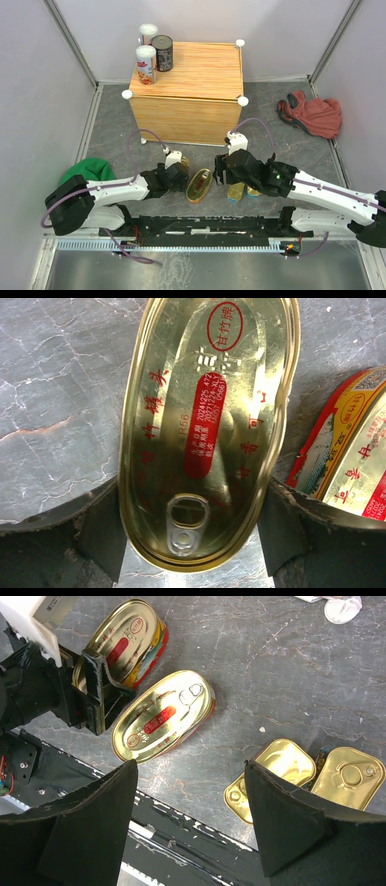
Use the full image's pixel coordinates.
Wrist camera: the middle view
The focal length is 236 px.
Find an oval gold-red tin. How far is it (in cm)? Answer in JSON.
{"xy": [205, 419], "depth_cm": 10.8}
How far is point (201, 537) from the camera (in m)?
0.117
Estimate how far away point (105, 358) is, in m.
0.136
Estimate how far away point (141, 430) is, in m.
0.108
